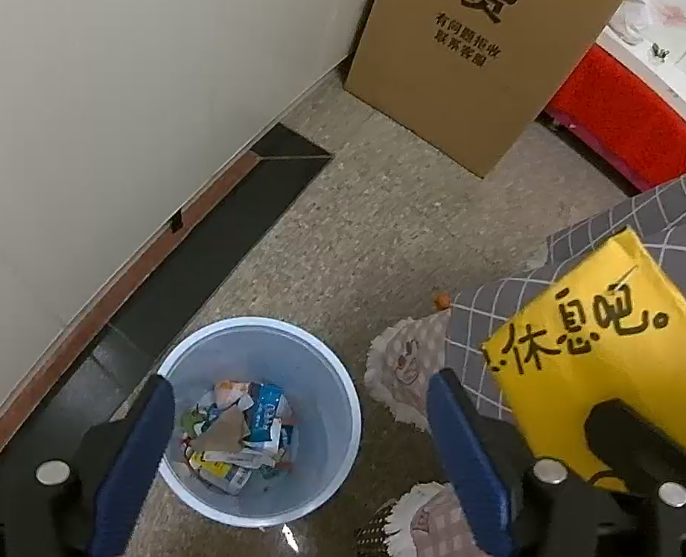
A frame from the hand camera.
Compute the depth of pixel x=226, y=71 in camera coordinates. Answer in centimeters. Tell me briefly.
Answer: Estimated at 64.5 cm.
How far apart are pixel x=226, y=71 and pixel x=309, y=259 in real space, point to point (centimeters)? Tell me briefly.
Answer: Close to 42.4 cm.
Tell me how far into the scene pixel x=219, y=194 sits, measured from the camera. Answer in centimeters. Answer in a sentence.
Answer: It's about 94.7 cm away.
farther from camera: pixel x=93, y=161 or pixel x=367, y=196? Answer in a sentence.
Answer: Pixel x=367, y=196 sits farther back.
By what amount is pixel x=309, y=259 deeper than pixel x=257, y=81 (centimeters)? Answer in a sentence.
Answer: Depth difference is 18.1 cm.
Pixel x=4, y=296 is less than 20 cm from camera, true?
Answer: nope
